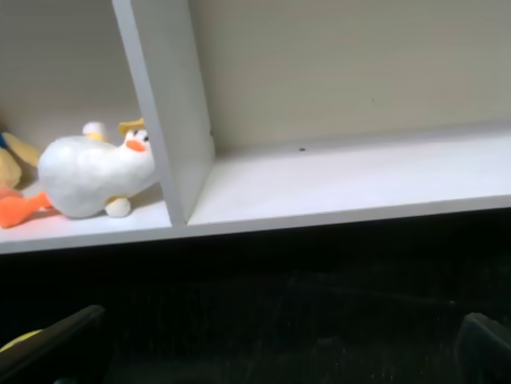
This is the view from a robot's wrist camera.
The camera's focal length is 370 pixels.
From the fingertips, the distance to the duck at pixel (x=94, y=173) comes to 280 millimetres.
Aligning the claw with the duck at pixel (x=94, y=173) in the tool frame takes 170 millimetres left and 53 millimetres down.
